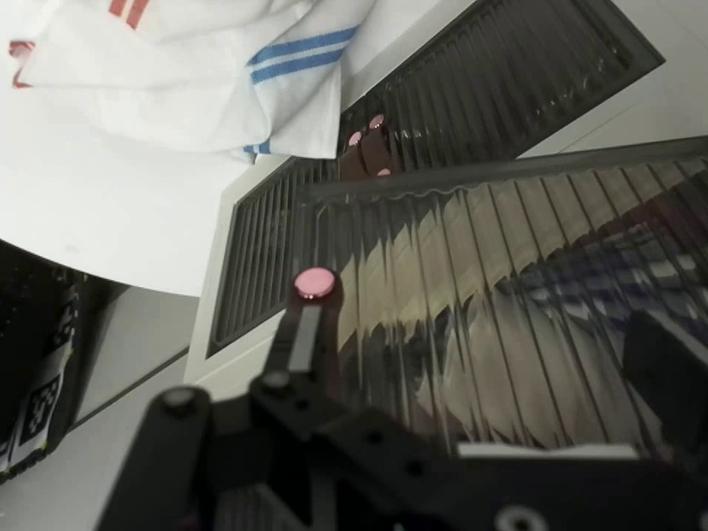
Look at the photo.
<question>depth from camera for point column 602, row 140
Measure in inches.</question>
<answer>roughly 10.9 inches</answer>
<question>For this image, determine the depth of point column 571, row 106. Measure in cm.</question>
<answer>roughly 30.7 centimetres</answer>
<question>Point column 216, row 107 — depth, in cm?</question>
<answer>roughly 51.2 centimetres</answer>
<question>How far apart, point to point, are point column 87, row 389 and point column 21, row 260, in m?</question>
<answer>roughly 0.601 metres</answer>
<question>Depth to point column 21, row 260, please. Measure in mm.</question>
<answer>roughly 2025 millimetres</answer>
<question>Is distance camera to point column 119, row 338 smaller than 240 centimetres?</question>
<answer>yes</answer>
